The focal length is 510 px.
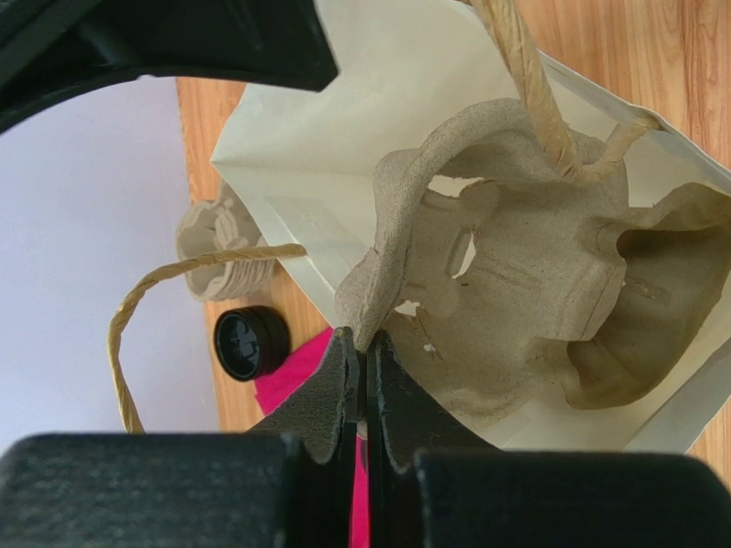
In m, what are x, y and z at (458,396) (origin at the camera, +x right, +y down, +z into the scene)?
(0.028, 0.037, 0.152)

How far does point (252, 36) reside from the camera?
15.9 cm

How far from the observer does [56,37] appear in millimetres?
115

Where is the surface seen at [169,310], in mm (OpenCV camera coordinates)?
(-283, 53, 730)

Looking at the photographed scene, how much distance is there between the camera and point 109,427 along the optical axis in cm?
66.4

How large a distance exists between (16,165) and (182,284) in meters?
0.253

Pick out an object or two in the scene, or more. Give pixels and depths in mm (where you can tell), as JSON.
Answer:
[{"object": "twine handles", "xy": [533, 78]}, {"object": "pulp carrier", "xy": [517, 299], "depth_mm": 161}]

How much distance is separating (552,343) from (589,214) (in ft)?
0.145

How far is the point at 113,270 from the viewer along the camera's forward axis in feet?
2.200

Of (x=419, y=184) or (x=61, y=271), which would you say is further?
(x=61, y=271)

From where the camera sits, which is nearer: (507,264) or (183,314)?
(507,264)

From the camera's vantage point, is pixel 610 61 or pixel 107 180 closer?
pixel 610 61

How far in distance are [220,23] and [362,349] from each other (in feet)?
0.346

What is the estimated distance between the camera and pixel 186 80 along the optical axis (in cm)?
72.4

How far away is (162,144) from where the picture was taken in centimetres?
72.7

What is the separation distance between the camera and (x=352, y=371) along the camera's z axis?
0.109m

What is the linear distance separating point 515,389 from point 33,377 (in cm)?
63.0

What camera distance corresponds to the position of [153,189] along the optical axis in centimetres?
71.6
